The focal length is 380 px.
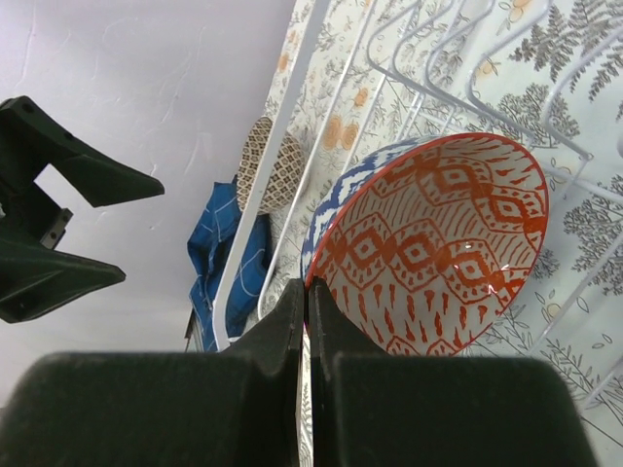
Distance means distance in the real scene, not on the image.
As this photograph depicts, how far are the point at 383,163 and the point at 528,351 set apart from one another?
0.145m

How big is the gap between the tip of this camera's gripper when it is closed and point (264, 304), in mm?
384

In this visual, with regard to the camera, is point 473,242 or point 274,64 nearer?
point 473,242

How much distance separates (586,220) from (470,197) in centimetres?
6.0

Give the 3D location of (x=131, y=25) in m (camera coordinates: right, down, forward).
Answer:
(-0.259, -0.305, 0.544)

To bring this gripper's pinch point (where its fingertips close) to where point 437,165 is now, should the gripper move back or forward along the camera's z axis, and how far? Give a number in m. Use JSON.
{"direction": "forward", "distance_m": 0.029}

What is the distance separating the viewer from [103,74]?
0.560m

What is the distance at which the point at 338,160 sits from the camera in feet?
1.324

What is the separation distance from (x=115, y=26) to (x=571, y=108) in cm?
58.4

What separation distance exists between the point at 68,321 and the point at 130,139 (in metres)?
0.383

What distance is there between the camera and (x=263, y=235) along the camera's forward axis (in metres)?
0.511

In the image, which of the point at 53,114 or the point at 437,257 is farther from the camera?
the point at 53,114

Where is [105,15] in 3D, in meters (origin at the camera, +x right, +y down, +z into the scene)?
(-0.288, -0.311, 0.527)

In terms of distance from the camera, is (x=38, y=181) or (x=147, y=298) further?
(x=147, y=298)

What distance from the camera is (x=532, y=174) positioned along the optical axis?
0.555 feet

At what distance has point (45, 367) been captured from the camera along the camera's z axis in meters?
0.034

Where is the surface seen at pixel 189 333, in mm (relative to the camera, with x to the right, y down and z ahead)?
(-273, 213, 851)

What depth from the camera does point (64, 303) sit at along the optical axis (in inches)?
10.32

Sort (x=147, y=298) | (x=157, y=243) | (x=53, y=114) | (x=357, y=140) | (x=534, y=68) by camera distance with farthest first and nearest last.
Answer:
(x=147, y=298)
(x=157, y=243)
(x=53, y=114)
(x=357, y=140)
(x=534, y=68)

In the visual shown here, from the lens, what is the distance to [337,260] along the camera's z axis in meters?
0.182

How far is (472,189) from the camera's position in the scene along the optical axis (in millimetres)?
187

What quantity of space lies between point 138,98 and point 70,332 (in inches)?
18.70

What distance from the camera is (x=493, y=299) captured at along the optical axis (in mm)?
203

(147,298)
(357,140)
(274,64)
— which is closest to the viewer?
(357,140)

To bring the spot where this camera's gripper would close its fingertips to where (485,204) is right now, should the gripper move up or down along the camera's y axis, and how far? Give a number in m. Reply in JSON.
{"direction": "up", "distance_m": 0.036}

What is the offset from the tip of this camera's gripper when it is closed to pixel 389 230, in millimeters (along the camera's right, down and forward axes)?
(41, -23, 47)

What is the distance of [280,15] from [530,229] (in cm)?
57.1
